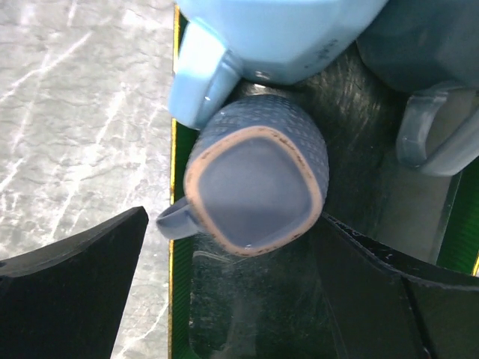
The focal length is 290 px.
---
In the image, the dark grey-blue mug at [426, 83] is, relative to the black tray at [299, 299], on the right.
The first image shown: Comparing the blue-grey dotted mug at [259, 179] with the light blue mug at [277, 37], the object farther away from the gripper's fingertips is the light blue mug.
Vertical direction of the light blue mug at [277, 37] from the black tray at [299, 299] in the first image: up
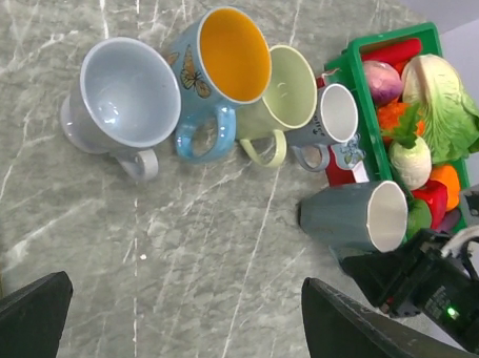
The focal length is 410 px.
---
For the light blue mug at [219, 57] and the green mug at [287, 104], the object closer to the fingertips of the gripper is the light blue mug.
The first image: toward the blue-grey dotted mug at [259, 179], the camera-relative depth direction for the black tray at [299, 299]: closer
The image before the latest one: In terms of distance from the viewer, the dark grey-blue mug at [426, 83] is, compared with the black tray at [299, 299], closer.
